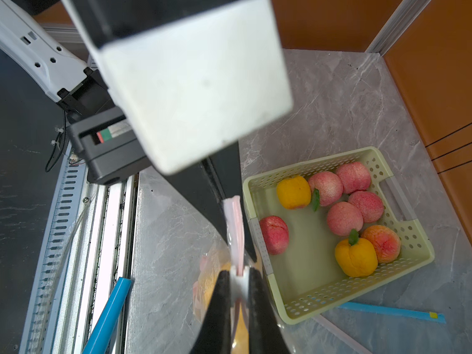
Question: Suppose the picture is shown in a mirror. Does the spare peaches then appear on the left?
Answer: Yes

Question: In a selfie-style mirrored version of this photo, is the spare peaches on the right side?
Answer: No

